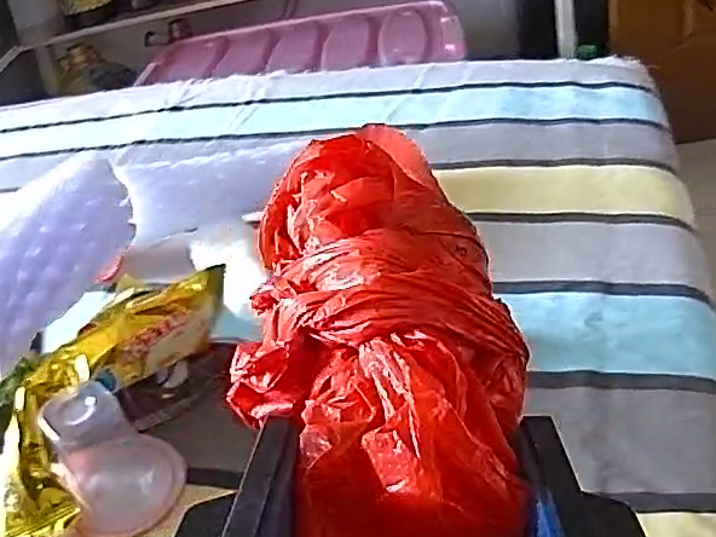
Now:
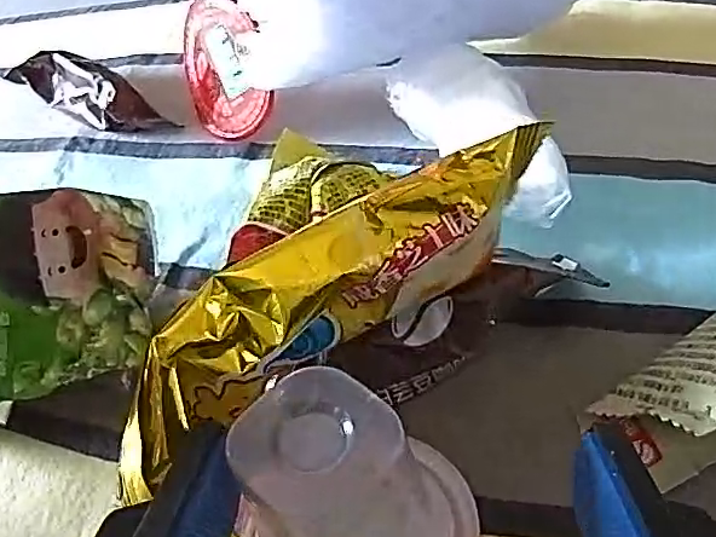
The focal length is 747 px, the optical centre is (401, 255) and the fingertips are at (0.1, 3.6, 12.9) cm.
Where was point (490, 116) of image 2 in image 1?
[234, 263]
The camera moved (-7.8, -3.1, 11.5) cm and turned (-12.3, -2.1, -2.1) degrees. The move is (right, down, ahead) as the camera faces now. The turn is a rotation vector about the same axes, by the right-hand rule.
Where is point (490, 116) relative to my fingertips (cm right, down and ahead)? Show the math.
Match in image 1: (234, 263)
Lens distortion: small
With the camera's turn undone = (234, 263) rotated by (12.3, 2.1, 2.1) degrees = (262, 95)
Parallax in x = 262 - 490 = -228 px
Pixels from centre = 262 - 401 = -139 px
Depth = (focal length * move right - pixels from centre * move ahead) / parallax = (747 * (-7.8) - (-139) * 11.5) / (-228) = (-5826.6 - (-1598.5)) / (-228) = -4228.1 / (-228) = 18.5 cm
Right of the camera = (x - centre x) * depth / focal length = (490 - 401) * 18.5 / 747 = 2.2 cm
Down from the camera = (y - centre y) * depth / focal length = (116 - 255) * 18.5 / 747 = -3.4 cm
Offset = (right, down, depth) - fingertips = (2.2, -3.4, 18.5) - (0.1, 3.6, 12.9) = (2.1, -7.0, 5.6) cm
Between the fingers? no
